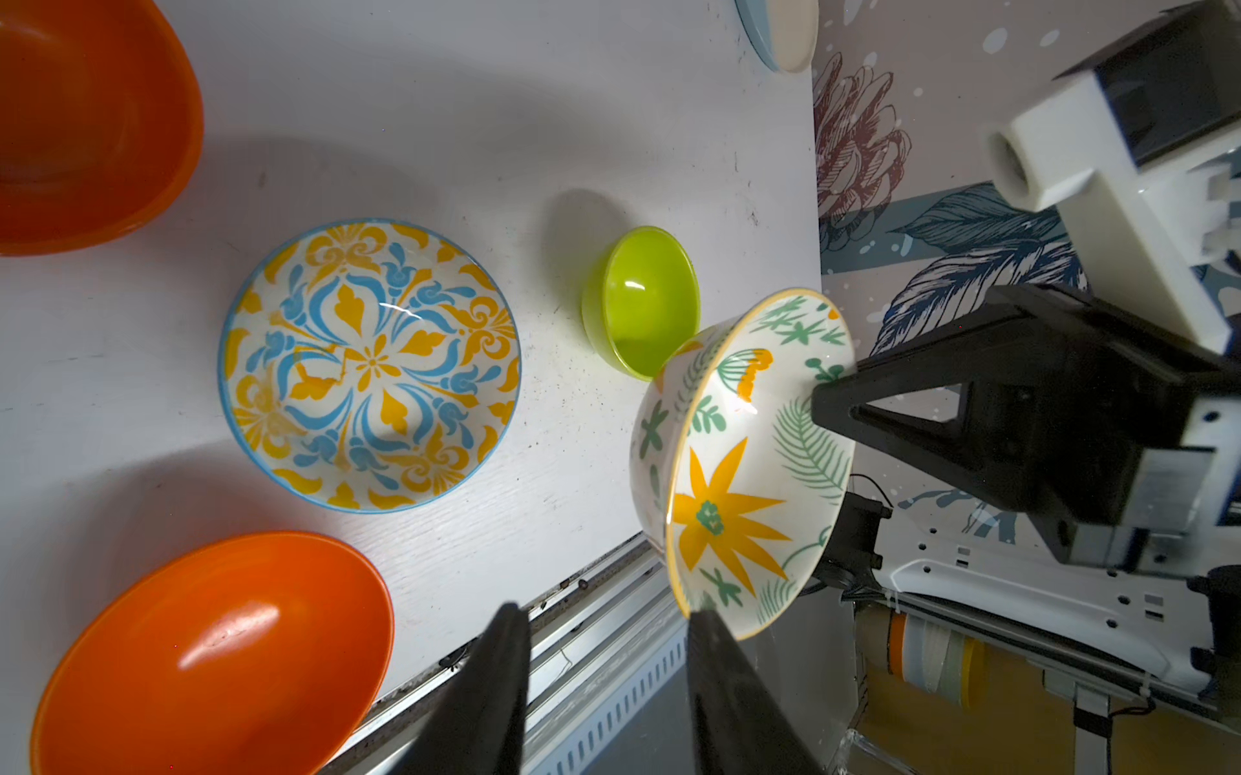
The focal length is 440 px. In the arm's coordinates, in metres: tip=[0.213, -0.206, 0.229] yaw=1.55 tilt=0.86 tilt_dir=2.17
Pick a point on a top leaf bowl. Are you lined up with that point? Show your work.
Top leaf bowl: pixel (739, 475)
Spot straight below the gripper: (401, 496)
Gap right in the picture ≈ 0.116 m
Gap up in the picture ≈ 0.008 m
Picture right, in the arm's axes = (cos(yaw), sin(yaw)) = (cos(1.55), sin(1.55)) = (0.021, 1.000)
Picture up, in the arm's axes = (-sin(yaw), cos(yaw)) = (-1.000, 0.021)
Move = gap right × picture right + gap up × picture up = 0.116 × (0.021, 1.000) + 0.008 × (-1.000, 0.021) = (-0.006, 0.116) m
Target = tip + move = (0.213, -0.206) + (-0.006, 0.116) = (0.207, -0.090) m
Distance to move = √((-0.006)² + 0.116²) = 0.116 m
Lined up (within 0.02 m)? 0.116 ≥ 0.02, so no
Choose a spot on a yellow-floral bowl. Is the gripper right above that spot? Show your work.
Yellow-floral bowl: pixel (372, 351)
Spot straight below the gripper: (401, 496)
Gap right in the picture ≈ 0.000 m
Gap up in the picture ≈ 0.064 m
Picture right, in the arm's axes = (cos(yaw), sin(yaw)) = (cos(1.55), sin(1.55)) = (0.021, 1.000)
Picture up, in the arm's axes = (-sin(yaw), cos(yaw)) = (-1.000, 0.021)
Move = gap right × picture right + gap up × picture up = 0.000 × (0.021, 1.000) + 0.064 × (-1.000, 0.021) = (-0.064, 0.001) m
Target = tip + move = (0.213, -0.206) + (-0.064, 0.001) = (0.149, -0.205) m
Distance to move = √((-0.064)² + 0.001²) = 0.064 m
Lined up (within 0.02 m)? 0.064 ≥ 0.02, so no
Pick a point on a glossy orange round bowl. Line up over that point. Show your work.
Glossy orange round bowl: pixel (226, 671)
Spot straight below the gripper: (401, 496)
Gap right in the picture ≈ -0.059 m
Gap up in the picture ≈ -0.077 m
Picture right, in the arm's axes = (cos(yaw), sin(yaw)) = (cos(1.55), sin(1.55)) = (0.021, 1.000)
Picture up, in the arm's axes = (-sin(yaw), cos(yaw)) = (-1.000, 0.021)
Move = gap right × picture right + gap up × picture up = -0.059 × (0.021, 1.000) + (-0.077) × (-1.000, 0.021) = (0.076, -0.061) m
Target = tip + move = (0.213, -0.206) + (0.076, -0.061) = (0.289, -0.267) m
Distance to move = √(0.076² + (-0.061)²) = 0.097 m
Already lined up (within 0.02 m)? 0.097 ≥ 0.02, so no
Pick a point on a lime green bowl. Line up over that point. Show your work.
Lime green bowl: pixel (640, 297)
Spot straight below the gripper: (401, 496)
Gap right in the picture ≈ 0.207 m
Gap up in the picture ≈ 0.113 m
Picture right, in the arm's axes = (cos(yaw), sin(yaw)) = (cos(1.55), sin(1.55)) = (0.021, 1.000)
Picture up, in the arm's axes = (-sin(yaw), cos(yaw)) = (-1.000, 0.021)
Move = gap right × picture right + gap up × picture up = 0.207 × (0.021, 1.000) + 0.113 × (-1.000, 0.021) = (-0.109, 0.209) m
Target = tip + move = (0.213, -0.206) + (-0.109, 0.209) = (0.104, 0.003) m
Distance to move = √((-0.109)² + 0.209²) = 0.236 m
Already lined up (within 0.02 m)? 0.236 ≥ 0.02, so no
